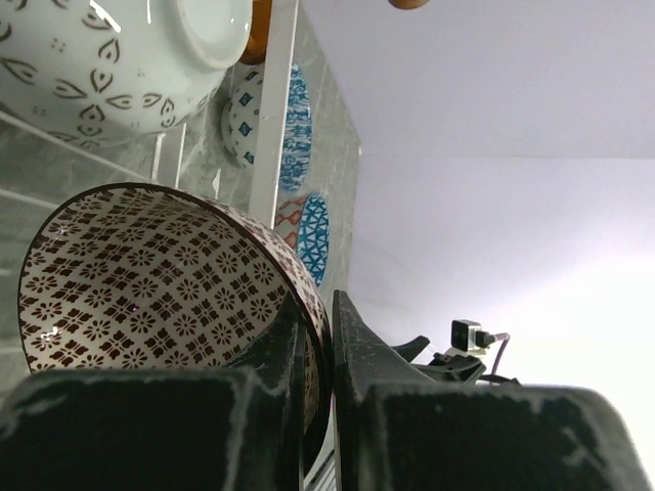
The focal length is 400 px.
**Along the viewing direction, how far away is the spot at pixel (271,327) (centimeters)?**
It's 10.5cm away.

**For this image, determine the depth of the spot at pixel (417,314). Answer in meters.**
That's 0.916m.

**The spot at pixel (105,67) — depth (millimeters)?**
125mm.

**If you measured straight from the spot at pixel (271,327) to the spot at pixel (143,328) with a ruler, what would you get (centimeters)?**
They're about 8.7cm apart.

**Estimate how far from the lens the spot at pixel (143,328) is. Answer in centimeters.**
It's about 16.5cm away.

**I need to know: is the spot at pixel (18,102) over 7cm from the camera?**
Yes

